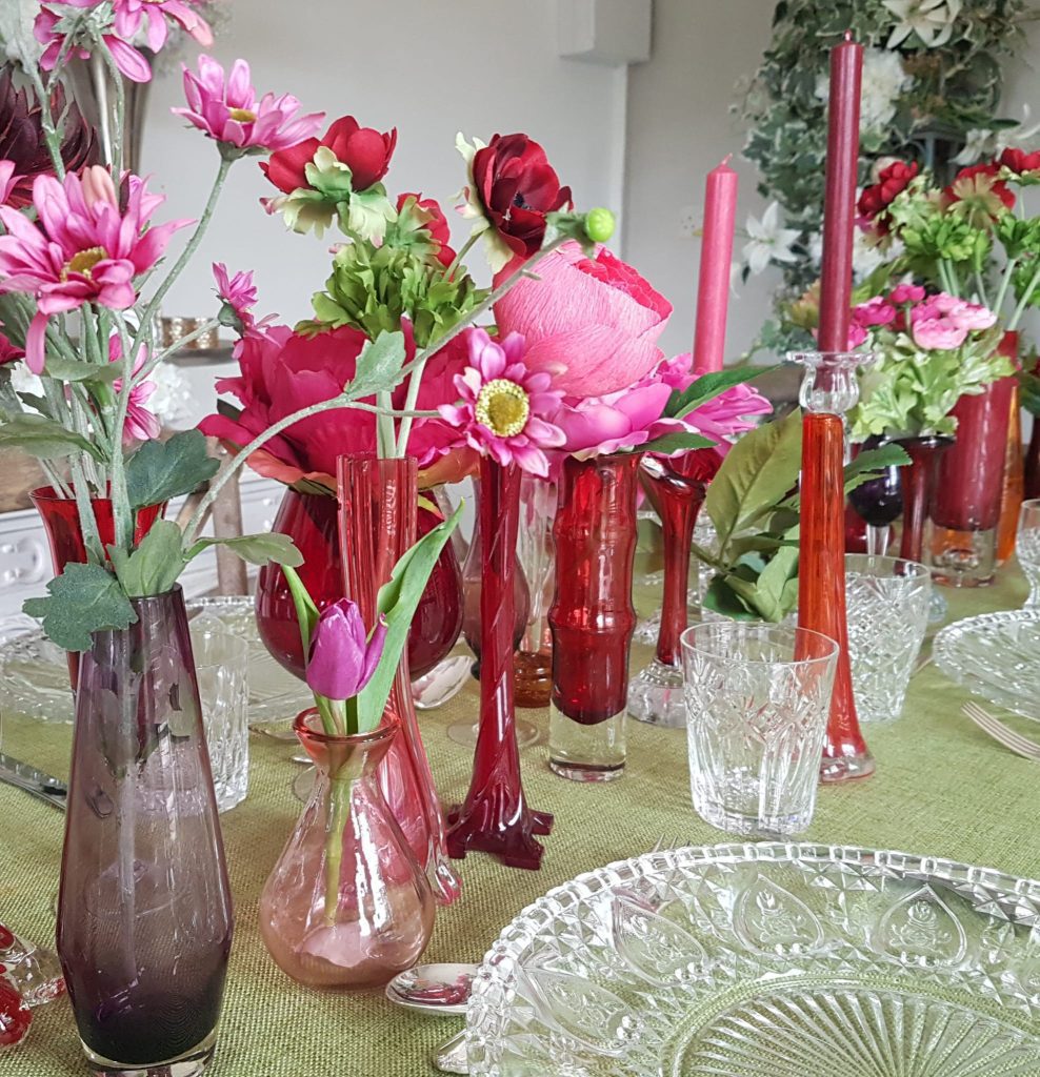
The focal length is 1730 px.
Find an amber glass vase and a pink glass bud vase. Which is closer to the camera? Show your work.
Amber glass vase: at (591, 617), depth ≈ 88.9 cm
Pink glass bud vase: at (346, 873), depth ≈ 71.1 cm
Comparison: 71.1 < 88.9
Closer: pink glass bud vase
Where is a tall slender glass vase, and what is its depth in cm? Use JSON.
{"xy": [363, 580], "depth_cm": 76.3}
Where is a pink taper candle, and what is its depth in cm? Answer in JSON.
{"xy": [841, 195], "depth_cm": 91.0}
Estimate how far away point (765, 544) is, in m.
0.989
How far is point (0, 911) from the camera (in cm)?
77.9
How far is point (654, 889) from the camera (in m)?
0.767
